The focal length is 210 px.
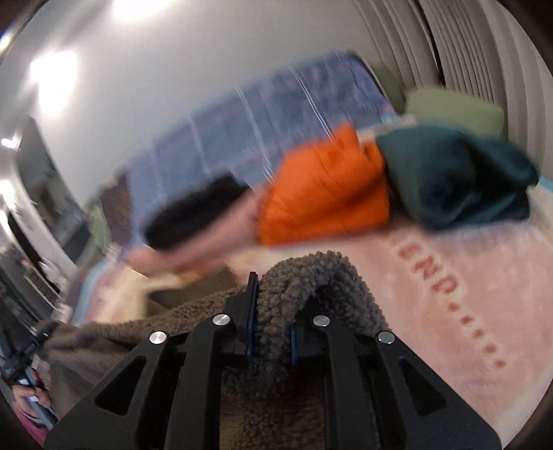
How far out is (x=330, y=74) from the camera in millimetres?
831

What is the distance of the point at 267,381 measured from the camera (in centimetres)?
7.6

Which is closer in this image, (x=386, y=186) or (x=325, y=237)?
(x=386, y=186)

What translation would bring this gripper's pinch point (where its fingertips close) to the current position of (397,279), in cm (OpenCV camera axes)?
(13.5, 2.3, 7.0)

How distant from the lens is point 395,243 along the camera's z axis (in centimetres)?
23.8

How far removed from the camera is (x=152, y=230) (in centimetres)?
42.3

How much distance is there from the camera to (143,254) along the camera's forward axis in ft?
1.572

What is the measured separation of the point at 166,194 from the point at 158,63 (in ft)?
2.764

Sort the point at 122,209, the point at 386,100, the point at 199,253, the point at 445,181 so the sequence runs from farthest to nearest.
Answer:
the point at 122,209 → the point at 386,100 → the point at 199,253 → the point at 445,181

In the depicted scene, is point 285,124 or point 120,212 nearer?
point 285,124

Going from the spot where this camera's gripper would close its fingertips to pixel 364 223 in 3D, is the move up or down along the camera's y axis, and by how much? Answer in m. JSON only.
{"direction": "up", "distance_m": 0.039}

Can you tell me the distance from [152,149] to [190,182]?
0.374m

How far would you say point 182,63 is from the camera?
0.889 metres

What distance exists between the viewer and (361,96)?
806mm

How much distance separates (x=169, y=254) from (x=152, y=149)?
3.022ft

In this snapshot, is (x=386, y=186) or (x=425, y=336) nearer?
(x=425, y=336)

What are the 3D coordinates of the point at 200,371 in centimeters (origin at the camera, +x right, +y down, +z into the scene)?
(-2.2, 4.5, 5.1)

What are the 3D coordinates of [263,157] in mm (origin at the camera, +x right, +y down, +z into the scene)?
(-45, -304, 924)

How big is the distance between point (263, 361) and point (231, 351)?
0.020m

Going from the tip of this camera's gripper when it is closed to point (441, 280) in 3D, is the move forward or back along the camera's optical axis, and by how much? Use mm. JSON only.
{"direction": "forward", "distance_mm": 35}

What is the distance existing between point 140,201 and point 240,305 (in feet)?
4.126

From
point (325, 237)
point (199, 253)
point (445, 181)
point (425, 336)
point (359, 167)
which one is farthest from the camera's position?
point (199, 253)

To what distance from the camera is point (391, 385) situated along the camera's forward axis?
42 mm

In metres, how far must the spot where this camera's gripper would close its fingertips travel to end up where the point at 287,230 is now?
0.191

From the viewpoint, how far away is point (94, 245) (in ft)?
3.950

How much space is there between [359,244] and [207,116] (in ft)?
3.359

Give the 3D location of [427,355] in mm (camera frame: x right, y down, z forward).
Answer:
(135, 114, 123)
